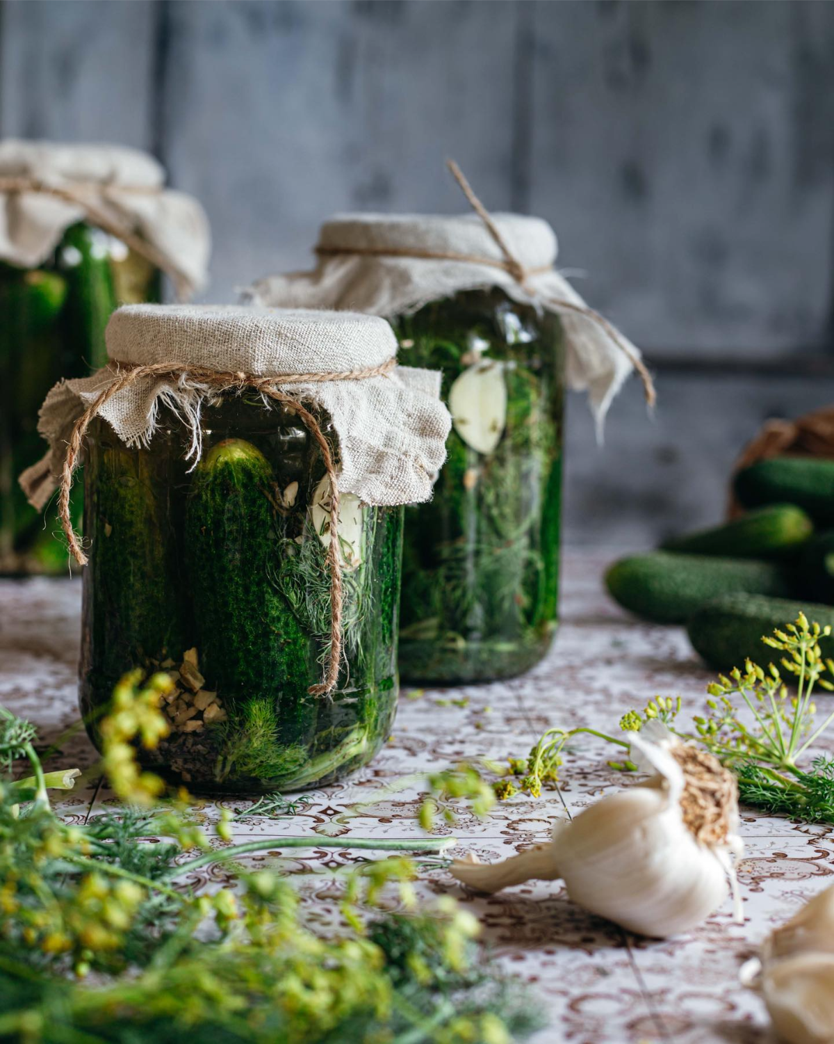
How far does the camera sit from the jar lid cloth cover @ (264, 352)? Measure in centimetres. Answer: 55 cm from the camera.
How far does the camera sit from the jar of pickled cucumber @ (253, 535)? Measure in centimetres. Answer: 55 cm from the camera.
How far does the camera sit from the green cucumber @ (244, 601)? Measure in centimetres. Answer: 56 cm from the camera.
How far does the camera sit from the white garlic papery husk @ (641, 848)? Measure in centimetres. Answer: 48 cm from the camera.
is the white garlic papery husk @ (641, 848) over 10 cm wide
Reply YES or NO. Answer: NO
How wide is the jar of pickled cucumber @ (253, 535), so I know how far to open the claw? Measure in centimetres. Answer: 10 cm wide.
